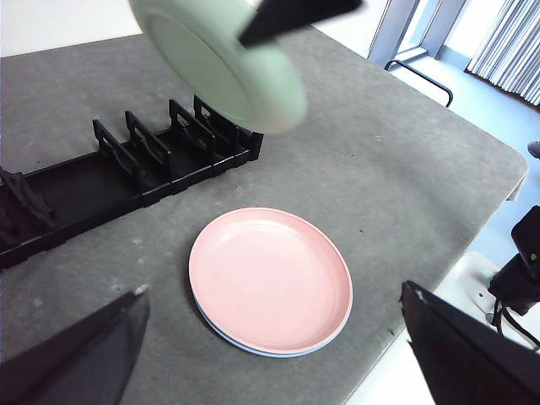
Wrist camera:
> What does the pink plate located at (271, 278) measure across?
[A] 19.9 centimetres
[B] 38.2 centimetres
A
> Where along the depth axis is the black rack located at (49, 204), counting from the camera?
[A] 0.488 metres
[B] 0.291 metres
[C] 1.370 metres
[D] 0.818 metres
A
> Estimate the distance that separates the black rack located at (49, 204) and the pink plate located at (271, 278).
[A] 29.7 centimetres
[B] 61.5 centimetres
A
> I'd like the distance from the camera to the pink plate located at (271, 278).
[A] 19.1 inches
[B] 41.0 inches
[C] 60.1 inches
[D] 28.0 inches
A
